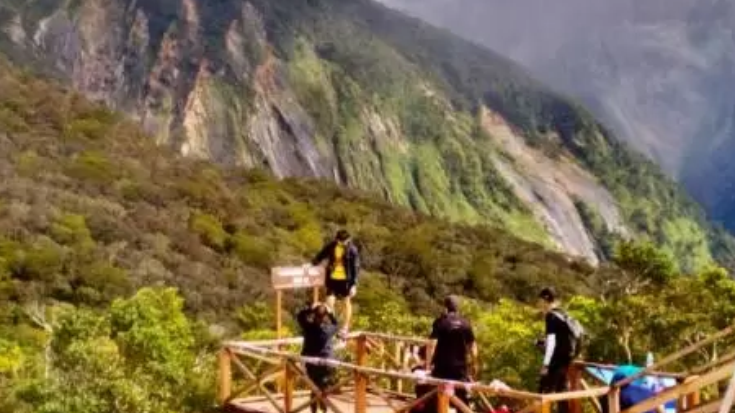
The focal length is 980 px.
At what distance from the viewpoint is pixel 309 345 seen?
43.3ft

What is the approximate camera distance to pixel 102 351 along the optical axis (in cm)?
1461

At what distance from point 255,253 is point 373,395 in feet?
177

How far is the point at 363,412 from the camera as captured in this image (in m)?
11.5

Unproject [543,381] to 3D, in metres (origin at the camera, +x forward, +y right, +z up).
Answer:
(11.04, 1.95, -1.95)

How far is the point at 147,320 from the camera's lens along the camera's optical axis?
1553 centimetres

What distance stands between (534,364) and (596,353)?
222 cm

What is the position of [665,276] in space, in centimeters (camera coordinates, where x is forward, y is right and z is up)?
(1947, 586, -138)

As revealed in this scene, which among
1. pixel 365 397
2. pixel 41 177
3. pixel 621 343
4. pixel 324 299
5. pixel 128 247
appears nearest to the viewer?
pixel 365 397

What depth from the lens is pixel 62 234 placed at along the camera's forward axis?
6194 centimetres

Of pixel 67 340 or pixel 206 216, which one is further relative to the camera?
pixel 206 216

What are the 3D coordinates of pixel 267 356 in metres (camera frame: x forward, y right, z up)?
(13.42, -1.38, -2.05)

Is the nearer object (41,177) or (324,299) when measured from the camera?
(324,299)

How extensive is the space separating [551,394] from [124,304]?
8.24 meters

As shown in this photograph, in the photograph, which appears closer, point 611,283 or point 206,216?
point 611,283

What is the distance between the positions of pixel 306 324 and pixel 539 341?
464 cm

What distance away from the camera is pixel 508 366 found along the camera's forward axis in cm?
1692

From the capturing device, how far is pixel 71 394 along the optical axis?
1407cm

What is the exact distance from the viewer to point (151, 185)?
7735cm

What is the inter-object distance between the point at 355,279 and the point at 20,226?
52794 mm

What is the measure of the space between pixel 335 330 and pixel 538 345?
14.6 ft

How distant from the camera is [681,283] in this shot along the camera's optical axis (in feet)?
61.8

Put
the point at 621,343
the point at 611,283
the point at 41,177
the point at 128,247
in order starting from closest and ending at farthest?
the point at 621,343 < the point at 611,283 < the point at 128,247 < the point at 41,177
